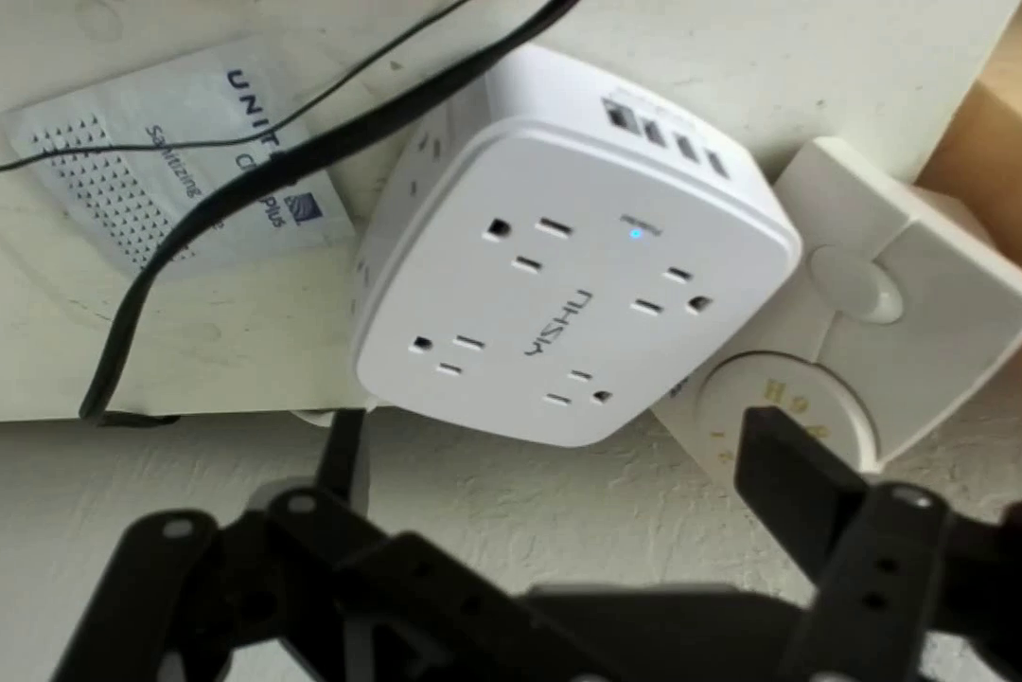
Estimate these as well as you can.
<question>If a wiper moved leftward across the whole photo, which would it pass later, the white decoder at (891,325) or the white power strip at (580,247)?</question>
<answer>The white power strip</answer>
<question>A robot computes the horizontal offset from the white decoder to the white power strip in image pixels, with x increasing rightward. Is that offset negative or positive?</question>
<answer>Negative</answer>
